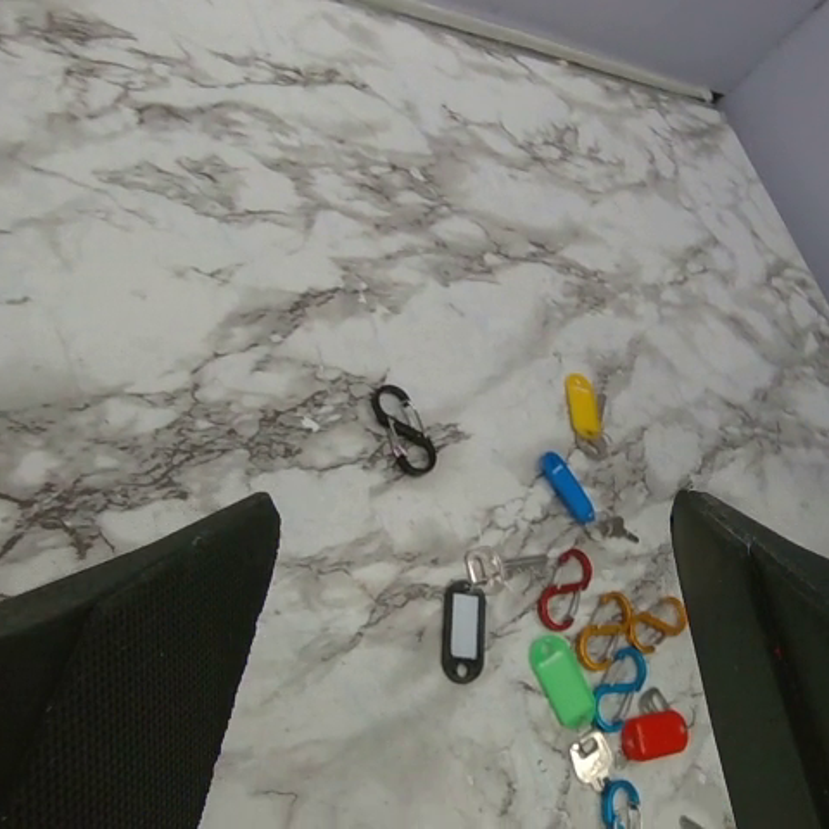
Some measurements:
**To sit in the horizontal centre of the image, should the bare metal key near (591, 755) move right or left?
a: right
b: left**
b

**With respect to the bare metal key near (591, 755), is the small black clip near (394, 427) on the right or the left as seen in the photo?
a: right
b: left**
b

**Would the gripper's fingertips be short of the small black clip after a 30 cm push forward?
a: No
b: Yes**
a

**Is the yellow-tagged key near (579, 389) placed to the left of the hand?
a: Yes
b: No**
b

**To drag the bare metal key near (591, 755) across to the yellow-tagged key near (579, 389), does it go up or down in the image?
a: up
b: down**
a

